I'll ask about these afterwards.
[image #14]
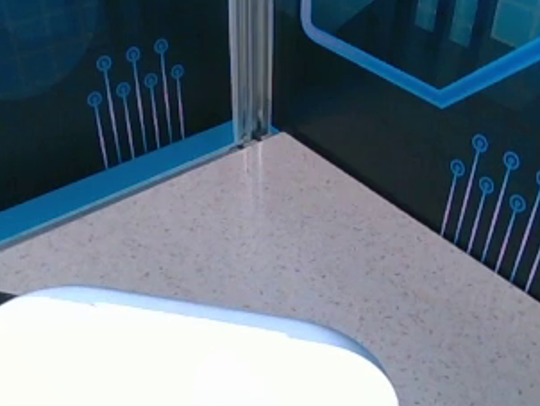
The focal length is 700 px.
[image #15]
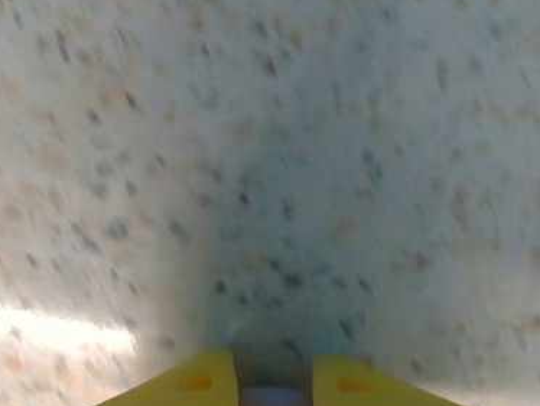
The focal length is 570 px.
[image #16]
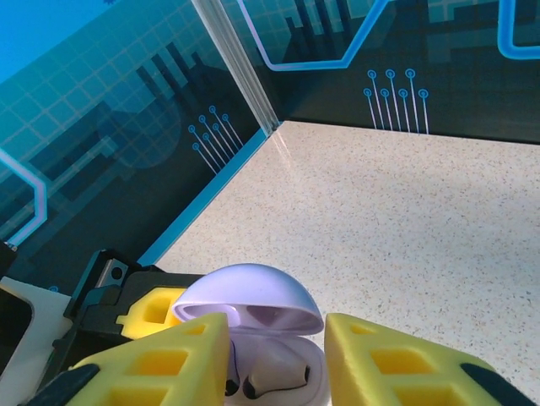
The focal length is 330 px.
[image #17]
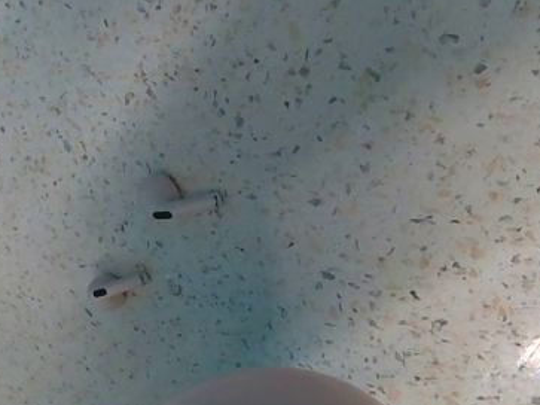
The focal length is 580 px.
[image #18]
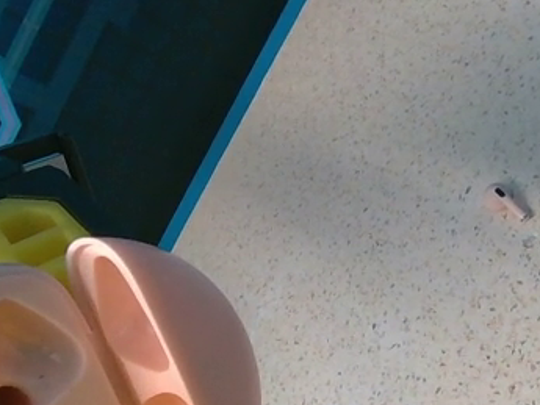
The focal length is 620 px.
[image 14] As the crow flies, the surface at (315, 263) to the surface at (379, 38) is 24.5 cm.
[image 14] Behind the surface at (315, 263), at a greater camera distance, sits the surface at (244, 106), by 21.4 cm.
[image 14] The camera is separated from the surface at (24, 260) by 72.1 cm.
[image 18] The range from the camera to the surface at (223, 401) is 8.6 cm.
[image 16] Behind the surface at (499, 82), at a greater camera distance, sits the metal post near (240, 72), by 33.1 cm.
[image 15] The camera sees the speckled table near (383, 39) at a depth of 8.0 cm.
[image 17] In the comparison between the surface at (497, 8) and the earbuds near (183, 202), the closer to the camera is the surface at (497, 8).
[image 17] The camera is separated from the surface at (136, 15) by 19.1 cm.
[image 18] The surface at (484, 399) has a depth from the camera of 29.9 cm.
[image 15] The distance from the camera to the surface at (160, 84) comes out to 8.2 cm.
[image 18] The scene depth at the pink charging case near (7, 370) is 9.3 cm.
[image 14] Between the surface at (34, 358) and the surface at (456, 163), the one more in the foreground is the surface at (34, 358).
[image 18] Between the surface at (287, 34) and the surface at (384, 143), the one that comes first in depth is the surface at (384, 143).
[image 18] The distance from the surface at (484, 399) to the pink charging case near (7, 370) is 26.5 cm.
